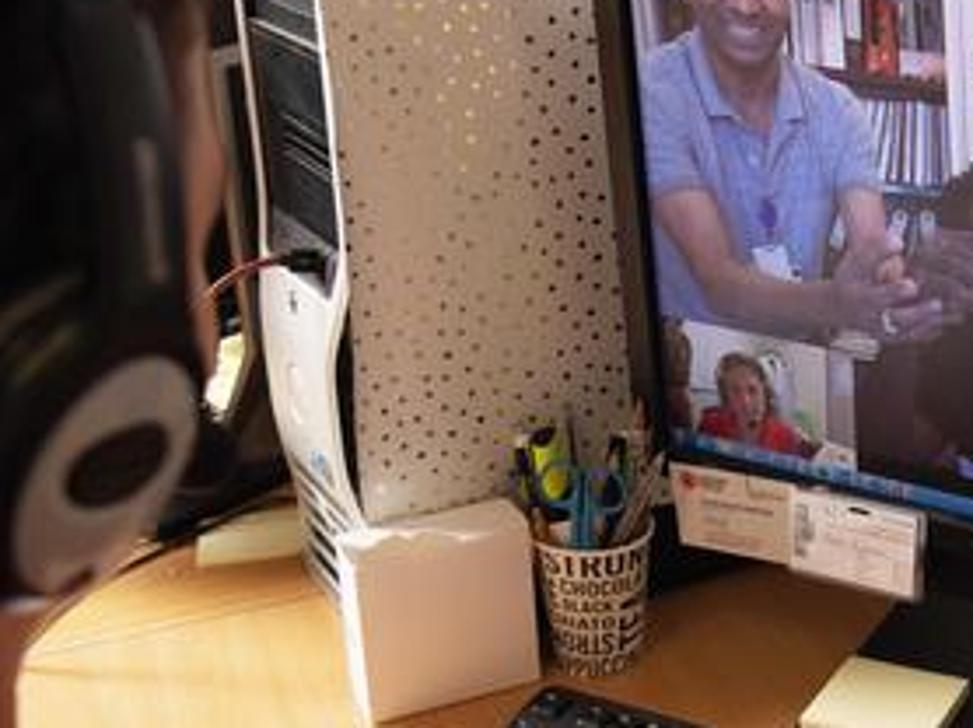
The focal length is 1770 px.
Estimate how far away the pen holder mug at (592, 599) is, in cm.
107.1
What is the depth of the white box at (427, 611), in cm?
104.7
